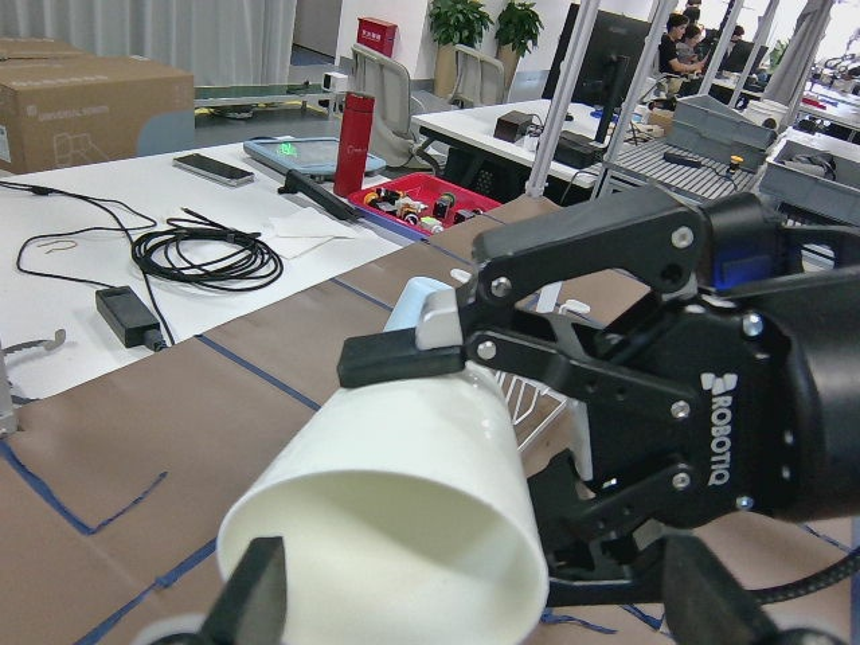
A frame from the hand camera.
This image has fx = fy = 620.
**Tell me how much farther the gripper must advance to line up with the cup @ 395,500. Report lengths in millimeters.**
36 millimeters

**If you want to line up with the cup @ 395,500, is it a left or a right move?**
left

